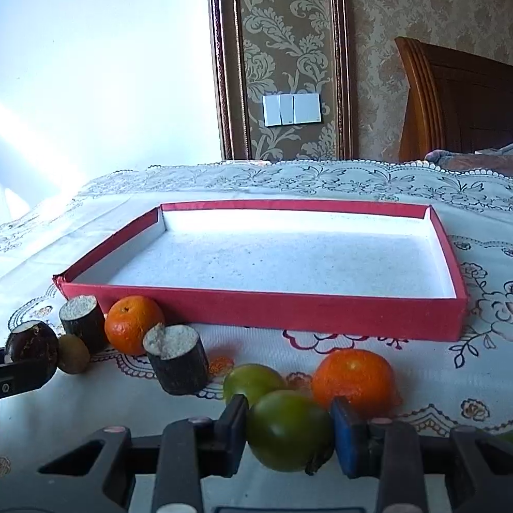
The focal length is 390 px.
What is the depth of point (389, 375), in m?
0.187
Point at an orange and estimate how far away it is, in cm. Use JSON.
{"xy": [353, 378], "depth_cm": 18.6}
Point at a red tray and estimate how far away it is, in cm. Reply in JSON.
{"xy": [260, 313], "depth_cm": 26.1}
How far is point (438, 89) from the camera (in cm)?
108.2
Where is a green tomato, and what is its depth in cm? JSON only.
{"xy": [288, 437], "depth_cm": 12.2}
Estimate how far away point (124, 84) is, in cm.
82.3
